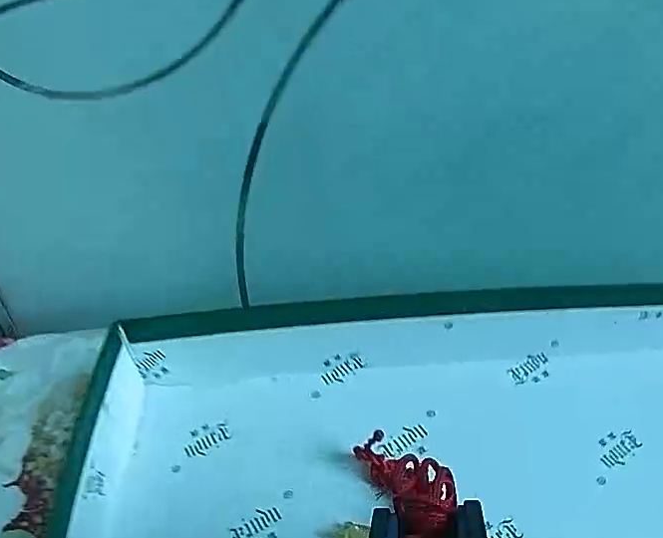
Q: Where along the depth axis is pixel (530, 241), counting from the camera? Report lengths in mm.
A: Estimated at 292 mm.
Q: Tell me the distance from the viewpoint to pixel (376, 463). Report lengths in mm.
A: That's 198 mm.
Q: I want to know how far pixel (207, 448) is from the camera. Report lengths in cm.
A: 21.7 cm.
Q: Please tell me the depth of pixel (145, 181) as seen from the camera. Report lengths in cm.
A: That's 28.0 cm.
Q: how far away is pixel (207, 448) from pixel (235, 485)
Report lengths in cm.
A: Roughly 2.1 cm.
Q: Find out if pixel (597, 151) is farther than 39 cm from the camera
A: No
